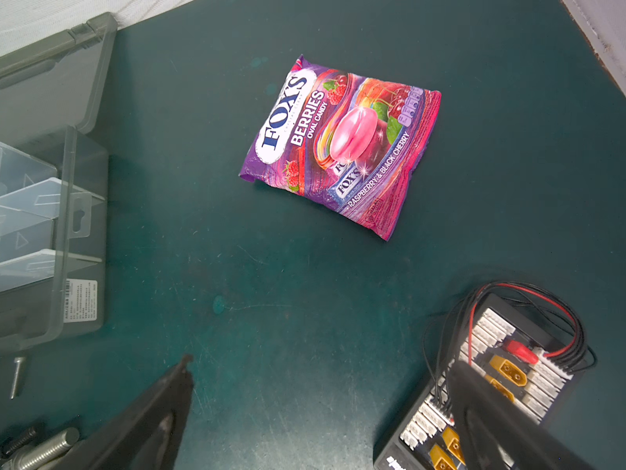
The connector board at <423, 444> within 6 centimeters of the fingers' ends? (Y/N)
N.
The thin screw at <18, 359> within 20 centimeters of the fingers' ends? (Y/N)
N.
The candy bag at <339, 144> within 40 centimeters of the fingers' ends? (Y/N)
Y.
